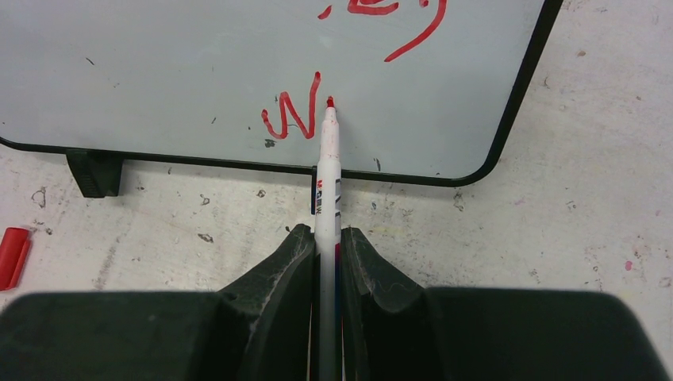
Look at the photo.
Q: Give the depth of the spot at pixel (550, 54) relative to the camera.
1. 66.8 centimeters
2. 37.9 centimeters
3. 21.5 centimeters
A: 3
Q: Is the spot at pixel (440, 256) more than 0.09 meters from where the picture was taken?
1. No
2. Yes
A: 2
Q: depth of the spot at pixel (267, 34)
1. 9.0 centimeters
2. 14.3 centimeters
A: 2
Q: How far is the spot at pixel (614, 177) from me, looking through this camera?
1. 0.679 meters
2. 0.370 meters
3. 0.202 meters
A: 3
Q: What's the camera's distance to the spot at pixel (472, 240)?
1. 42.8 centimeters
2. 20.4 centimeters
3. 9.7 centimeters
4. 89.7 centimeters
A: 2
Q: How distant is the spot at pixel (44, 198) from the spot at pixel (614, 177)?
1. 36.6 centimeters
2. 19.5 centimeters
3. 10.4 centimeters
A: 1
